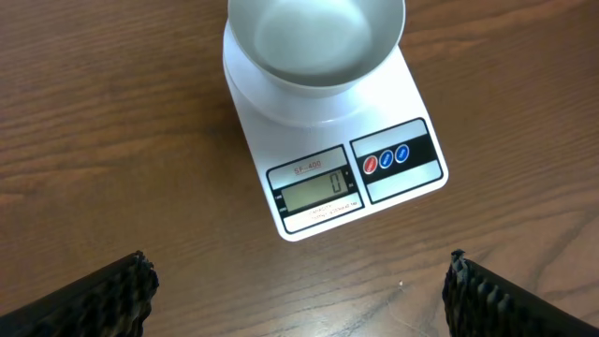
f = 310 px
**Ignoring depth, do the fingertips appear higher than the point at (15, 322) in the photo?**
yes

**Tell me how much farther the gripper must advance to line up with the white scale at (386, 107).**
about 18.2cm

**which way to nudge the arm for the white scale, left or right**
right

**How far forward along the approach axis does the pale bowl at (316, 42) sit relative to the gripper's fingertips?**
about 19.4cm

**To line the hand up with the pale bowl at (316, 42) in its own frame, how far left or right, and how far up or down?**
right 1.2cm, up 5.6cm

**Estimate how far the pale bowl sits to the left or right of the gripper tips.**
right 1.2cm

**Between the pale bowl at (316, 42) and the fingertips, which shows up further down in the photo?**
the fingertips

